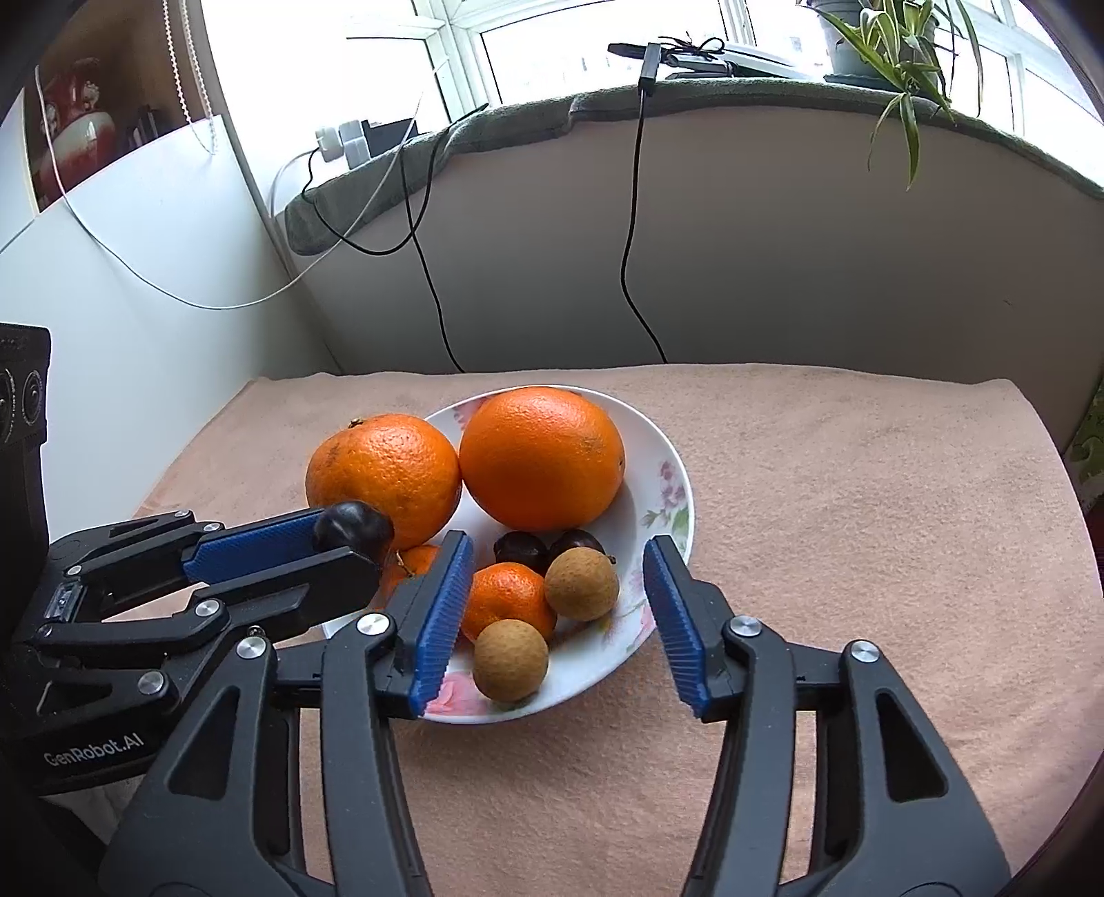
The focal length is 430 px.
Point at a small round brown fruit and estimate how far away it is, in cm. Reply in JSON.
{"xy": [580, 580], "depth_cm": 13.5}
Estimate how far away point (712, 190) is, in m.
0.291
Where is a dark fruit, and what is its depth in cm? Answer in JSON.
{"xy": [346, 524], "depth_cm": 10.6}
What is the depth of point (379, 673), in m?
0.062
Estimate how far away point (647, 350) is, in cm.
41.5
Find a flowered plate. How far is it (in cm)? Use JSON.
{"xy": [653, 502], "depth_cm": 17.3}
